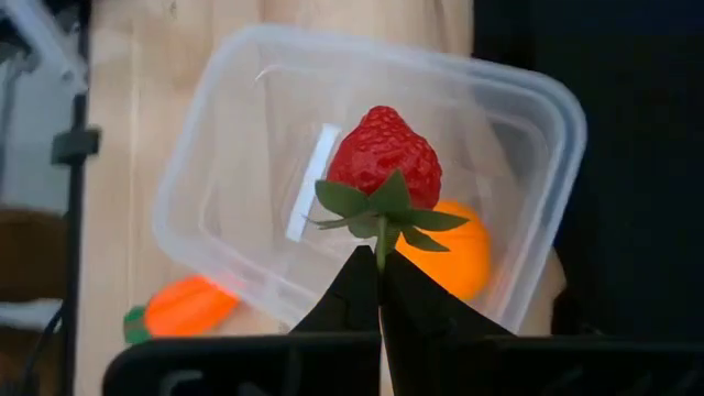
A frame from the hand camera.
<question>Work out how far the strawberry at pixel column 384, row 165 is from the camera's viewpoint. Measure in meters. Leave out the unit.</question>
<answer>0.108</answer>
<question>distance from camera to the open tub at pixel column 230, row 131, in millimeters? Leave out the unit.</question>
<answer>271</answer>
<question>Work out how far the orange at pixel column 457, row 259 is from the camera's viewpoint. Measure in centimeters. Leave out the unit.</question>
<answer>17.0</answer>
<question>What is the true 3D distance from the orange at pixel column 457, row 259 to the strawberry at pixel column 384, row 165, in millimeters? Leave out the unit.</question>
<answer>83</answer>
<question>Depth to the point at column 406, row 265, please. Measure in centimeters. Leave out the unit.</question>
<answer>9.1</answer>
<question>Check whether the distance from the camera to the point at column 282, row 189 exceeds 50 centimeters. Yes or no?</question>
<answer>no</answer>
